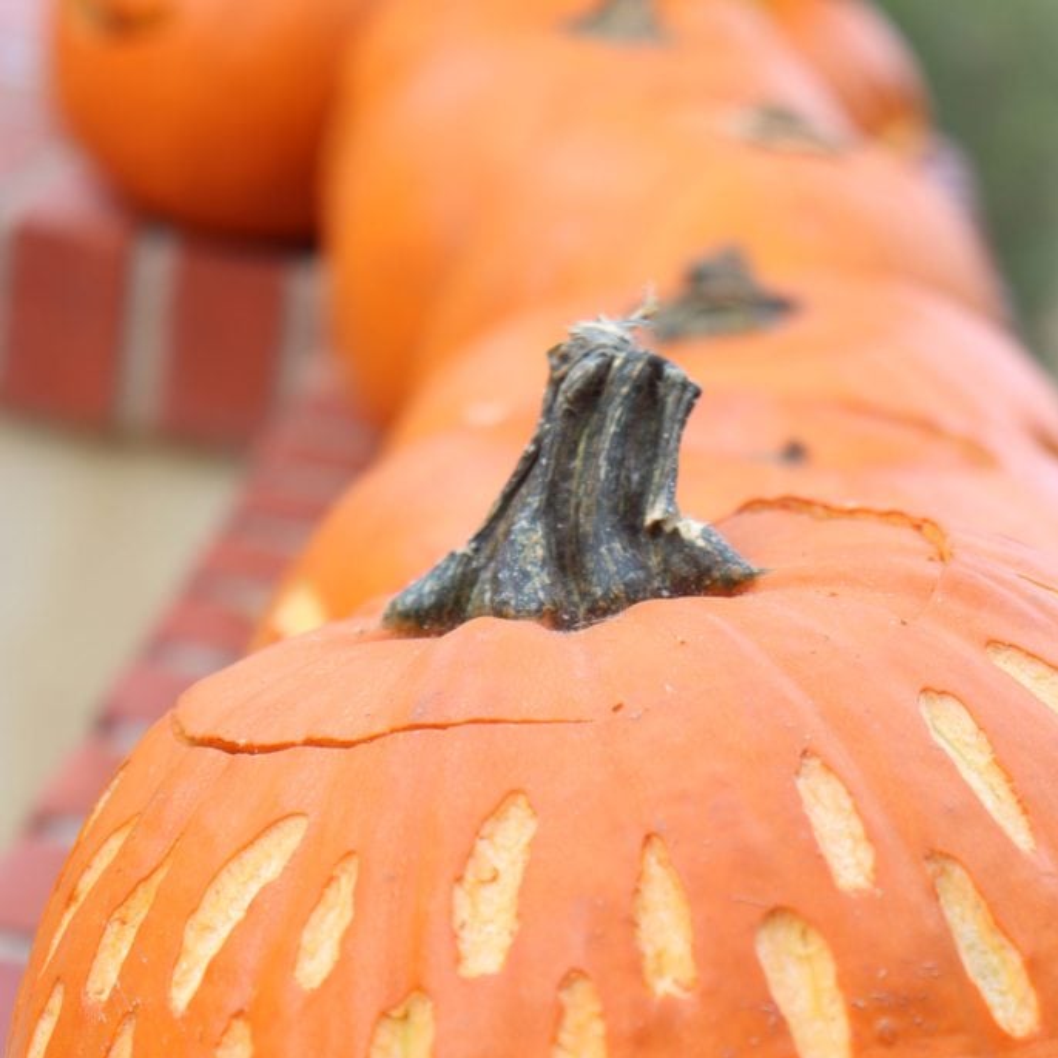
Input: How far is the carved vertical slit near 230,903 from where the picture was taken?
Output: 75.6 cm.
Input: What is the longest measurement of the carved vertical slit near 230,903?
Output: About 4.5 cm.
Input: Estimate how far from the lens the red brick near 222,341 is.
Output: The camera is 162.7 cm from the red brick near 222,341.
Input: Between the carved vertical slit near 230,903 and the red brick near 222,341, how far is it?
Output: Around 91.1 cm, point to point.
